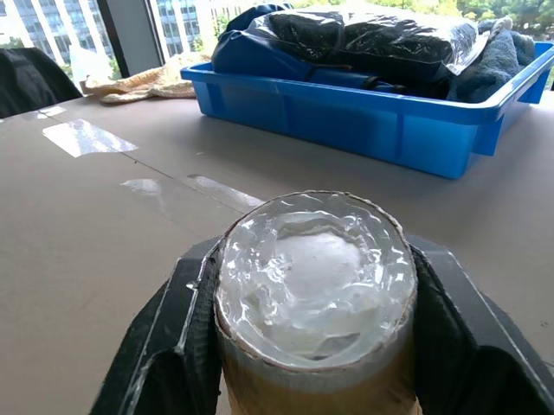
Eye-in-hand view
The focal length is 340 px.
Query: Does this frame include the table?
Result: yep
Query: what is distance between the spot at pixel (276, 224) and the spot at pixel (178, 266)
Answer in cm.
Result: around 2.6 cm
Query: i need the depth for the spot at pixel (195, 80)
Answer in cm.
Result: around 41.8 cm
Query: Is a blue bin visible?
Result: yep
